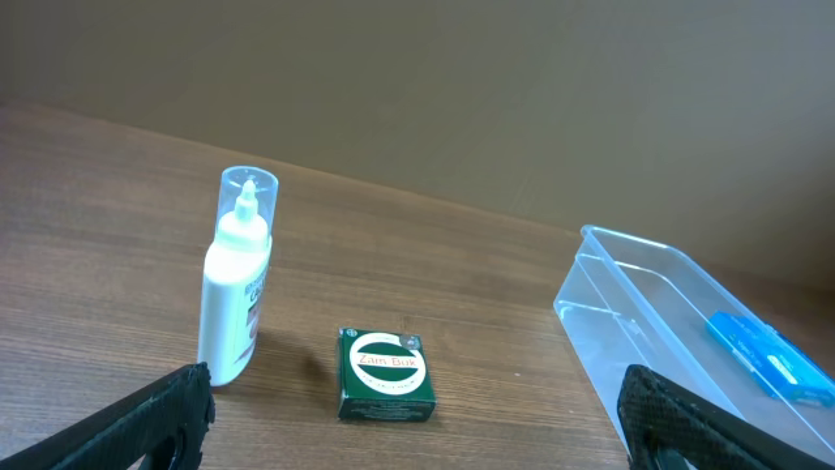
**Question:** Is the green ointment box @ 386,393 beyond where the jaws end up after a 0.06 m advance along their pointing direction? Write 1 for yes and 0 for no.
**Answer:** 1

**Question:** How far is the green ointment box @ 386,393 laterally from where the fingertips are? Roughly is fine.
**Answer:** left: 0.02 m

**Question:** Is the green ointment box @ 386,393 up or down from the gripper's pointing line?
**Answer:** down

